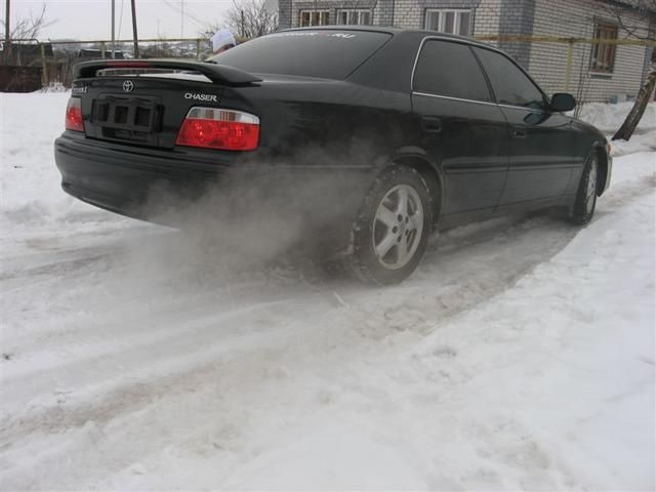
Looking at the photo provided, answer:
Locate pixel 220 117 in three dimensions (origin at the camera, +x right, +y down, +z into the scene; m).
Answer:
(-0.52, -0.62, 2.92)

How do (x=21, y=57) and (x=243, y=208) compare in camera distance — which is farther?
(x=21, y=57)

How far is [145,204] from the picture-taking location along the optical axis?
3150 mm

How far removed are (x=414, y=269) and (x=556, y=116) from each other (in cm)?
222

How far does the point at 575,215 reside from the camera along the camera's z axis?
5668 mm

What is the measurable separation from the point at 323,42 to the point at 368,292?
1.60 m

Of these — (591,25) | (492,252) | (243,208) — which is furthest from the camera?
(591,25)

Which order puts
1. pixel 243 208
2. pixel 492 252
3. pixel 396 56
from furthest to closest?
pixel 492 252 → pixel 396 56 → pixel 243 208

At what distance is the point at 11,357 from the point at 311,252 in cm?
157

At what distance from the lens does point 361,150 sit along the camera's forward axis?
336 cm

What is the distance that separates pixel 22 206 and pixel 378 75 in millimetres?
3218

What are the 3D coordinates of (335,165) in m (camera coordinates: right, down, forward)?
(0.04, -0.43, 3.25)

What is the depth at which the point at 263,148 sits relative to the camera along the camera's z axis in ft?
9.70

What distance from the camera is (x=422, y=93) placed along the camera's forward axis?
3758 mm

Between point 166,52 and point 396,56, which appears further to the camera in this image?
point 166,52

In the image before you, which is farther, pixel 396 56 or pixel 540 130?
pixel 540 130

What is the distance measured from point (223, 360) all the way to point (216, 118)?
1.16 metres

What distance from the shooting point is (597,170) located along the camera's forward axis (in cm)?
602

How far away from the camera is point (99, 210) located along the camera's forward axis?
5211mm

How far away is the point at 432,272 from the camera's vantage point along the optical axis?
13.6 feet

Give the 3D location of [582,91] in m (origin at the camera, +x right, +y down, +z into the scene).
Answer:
(7.67, -4.64, 18.16)

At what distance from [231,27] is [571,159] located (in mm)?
23238

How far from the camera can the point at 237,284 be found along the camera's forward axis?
3652 millimetres
